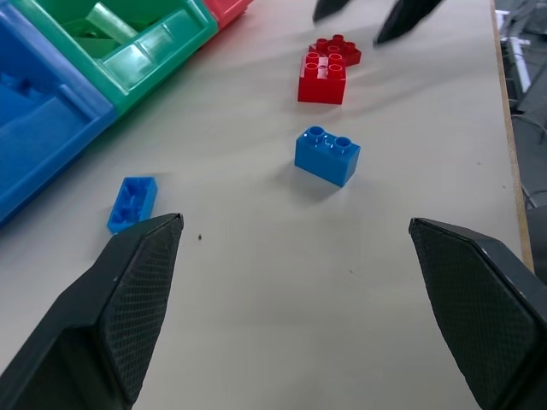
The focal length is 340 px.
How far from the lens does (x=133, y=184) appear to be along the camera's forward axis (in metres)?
0.179

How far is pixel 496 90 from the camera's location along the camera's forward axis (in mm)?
249

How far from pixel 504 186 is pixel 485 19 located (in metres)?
0.238

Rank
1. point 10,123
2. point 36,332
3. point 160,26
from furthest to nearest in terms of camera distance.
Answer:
point 160,26
point 10,123
point 36,332

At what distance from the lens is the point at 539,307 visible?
5.8cm

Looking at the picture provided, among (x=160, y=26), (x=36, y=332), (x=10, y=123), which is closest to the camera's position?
(x=36, y=332)

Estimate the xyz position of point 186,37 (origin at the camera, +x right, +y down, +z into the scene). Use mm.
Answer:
(-65, -126, 249)

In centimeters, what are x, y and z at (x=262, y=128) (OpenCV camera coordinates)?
(-0.7, -5.3, 22.7)

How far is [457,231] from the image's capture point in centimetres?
8.2

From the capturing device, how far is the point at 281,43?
0.301 metres

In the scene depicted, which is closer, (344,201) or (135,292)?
(135,292)

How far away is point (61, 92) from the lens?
17.4 centimetres

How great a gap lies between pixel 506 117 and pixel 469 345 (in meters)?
0.217

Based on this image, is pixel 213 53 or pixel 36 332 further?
pixel 213 53

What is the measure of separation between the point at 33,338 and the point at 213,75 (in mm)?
252

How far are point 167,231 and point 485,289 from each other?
0.246 feet

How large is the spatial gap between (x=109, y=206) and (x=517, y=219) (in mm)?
217

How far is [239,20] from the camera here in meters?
0.337

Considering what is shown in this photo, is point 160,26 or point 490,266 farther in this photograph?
point 160,26

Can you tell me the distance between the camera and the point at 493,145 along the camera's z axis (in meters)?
0.211

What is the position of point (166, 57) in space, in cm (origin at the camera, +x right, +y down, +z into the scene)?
(-7.4, -10.3, 23.2)

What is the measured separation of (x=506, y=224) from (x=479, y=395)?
132 millimetres

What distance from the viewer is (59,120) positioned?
6.74 inches
